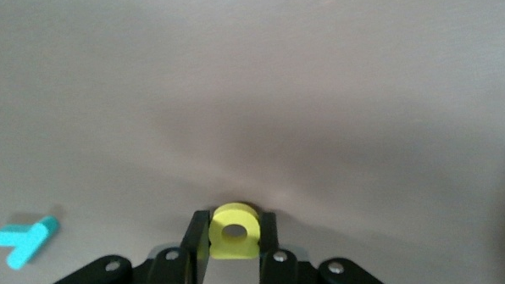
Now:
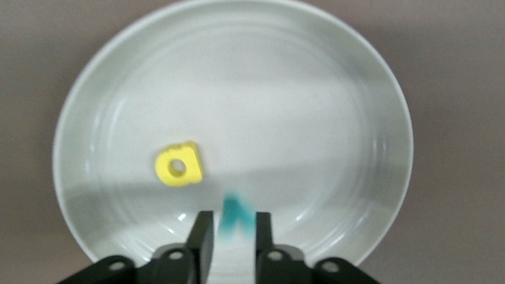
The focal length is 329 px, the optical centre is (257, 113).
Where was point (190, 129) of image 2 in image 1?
out of view
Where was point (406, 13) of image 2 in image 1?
out of view
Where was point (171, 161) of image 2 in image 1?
out of view
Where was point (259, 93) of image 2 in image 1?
out of view
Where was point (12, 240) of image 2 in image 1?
[422, 211]
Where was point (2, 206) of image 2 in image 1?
[445, 166]
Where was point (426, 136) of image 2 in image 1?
out of view
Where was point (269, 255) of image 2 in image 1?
on the gripper
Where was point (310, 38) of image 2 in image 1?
out of view
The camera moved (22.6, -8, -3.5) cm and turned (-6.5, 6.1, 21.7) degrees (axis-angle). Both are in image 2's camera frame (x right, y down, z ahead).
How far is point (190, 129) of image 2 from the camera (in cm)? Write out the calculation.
Match in image 1: out of view, so can't triangulate
Depth ≈ 19.1 cm
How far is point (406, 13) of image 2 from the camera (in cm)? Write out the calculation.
Match in image 1: out of view, so can't triangulate
Depth ≈ 19.1 cm
